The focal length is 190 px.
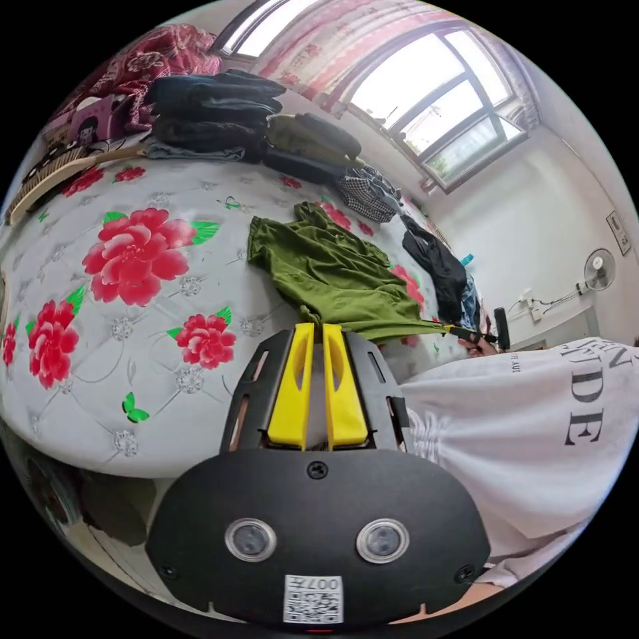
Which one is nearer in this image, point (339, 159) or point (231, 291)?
point (231, 291)

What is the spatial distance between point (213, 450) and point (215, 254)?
1.019ft

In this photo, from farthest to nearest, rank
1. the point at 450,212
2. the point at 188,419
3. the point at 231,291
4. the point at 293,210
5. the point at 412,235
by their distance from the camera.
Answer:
the point at 450,212 → the point at 412,235 → the point at 293,210 → the point at 231,291 → the point at 188,419

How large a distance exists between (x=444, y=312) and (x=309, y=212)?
29.64 inches

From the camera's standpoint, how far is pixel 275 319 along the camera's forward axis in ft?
1.040

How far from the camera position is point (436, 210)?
197.4 cm

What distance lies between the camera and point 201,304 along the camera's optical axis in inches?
9.88

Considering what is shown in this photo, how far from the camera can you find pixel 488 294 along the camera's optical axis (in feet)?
5.422

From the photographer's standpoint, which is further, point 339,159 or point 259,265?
point 339,159

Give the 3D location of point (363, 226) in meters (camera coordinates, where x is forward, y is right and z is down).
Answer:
(0.680, 0.168, -0.391)

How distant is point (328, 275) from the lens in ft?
1.427

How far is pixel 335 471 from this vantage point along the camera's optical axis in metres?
0.046

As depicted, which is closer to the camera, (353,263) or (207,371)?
(207,371)

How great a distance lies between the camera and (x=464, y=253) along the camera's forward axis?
1821 mm

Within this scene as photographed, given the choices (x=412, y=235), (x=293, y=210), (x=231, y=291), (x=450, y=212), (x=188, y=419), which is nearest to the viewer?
(x=188, y=419)

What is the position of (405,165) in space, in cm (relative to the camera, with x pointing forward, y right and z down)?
(155.3, 96.2, -182.1)

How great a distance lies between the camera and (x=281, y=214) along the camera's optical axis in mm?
435

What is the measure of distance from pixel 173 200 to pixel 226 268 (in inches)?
8.92

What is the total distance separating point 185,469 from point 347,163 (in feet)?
2.853

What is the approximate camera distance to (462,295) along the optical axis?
982 mm

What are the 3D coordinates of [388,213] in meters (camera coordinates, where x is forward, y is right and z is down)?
(0.746, 0.310, -0.509)

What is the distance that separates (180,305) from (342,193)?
75.1 centimetres

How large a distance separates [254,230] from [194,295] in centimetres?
19.6
